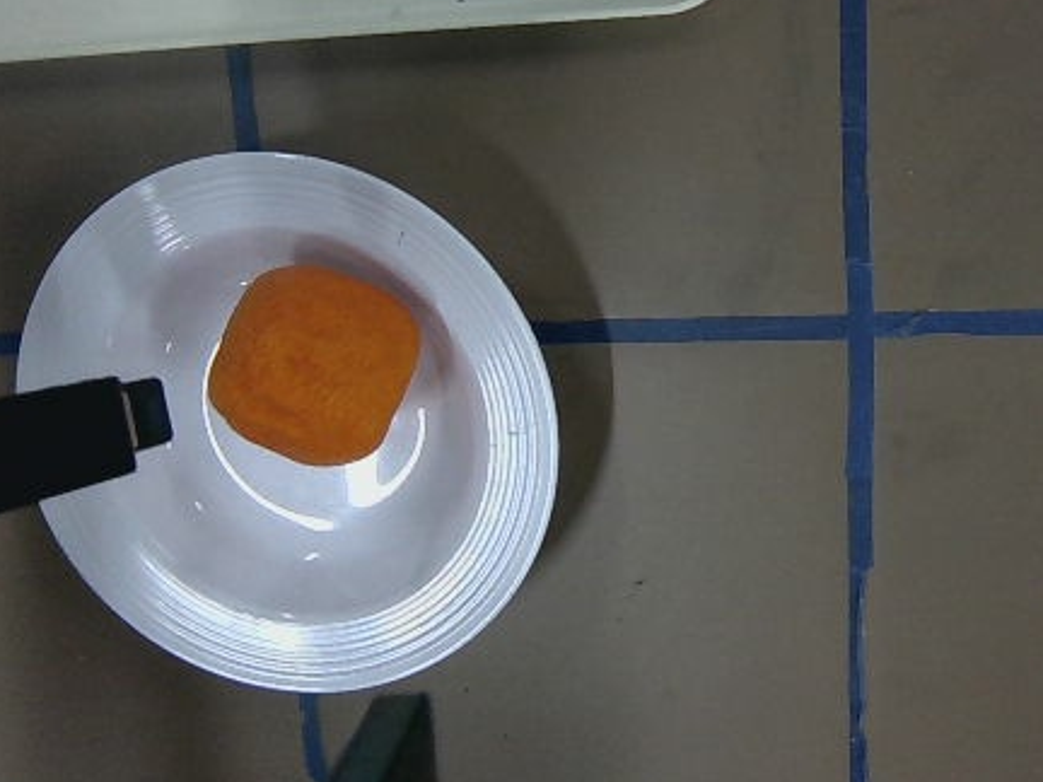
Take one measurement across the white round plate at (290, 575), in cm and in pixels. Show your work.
Real span ≈ 22.5 cm
Edge pixels: (236, 154), (347, 688)
Span in pixels = √((347 − 236)² + (688 − 154)²) = 545 px
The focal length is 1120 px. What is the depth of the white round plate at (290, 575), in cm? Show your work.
Depth = focal length × real span ÷ span in pixels = 1120 × 22.5 ÷ 545 = 46.2 cm
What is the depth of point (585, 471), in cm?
47.0
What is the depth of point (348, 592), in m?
0.474
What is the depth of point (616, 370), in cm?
45.9
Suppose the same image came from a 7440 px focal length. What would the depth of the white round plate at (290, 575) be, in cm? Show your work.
Depth = focal length × real span ÷ span in pixels = 7440 × 22.5 ÷ 545 = 307.2 cm
